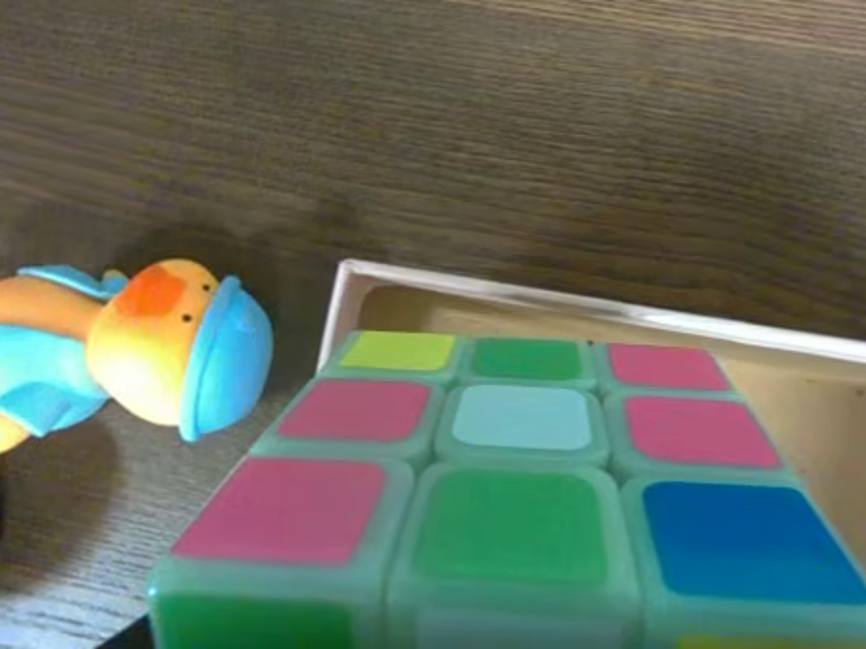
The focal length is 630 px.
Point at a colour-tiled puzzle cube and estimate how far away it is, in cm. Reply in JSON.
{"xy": [522, 493], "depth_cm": 6.4}
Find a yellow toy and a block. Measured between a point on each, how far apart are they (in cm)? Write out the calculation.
Yellow toy: pixel (68, 339), depth ~ 19.2 cm
Block: pixel (270, 572), depth ~ 5.4 cm
Gap across the image ~ 11.3 cm
Depth gap = 19.2 - 5.4 = 13.8 cm
Distance = sqrt(gap across the image**2 + depth gap**2) = sqrt(11.3**2 + 13.8**2) = 17.8 cm
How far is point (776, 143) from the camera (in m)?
0.218
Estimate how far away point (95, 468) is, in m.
0.235
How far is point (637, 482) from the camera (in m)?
0.067
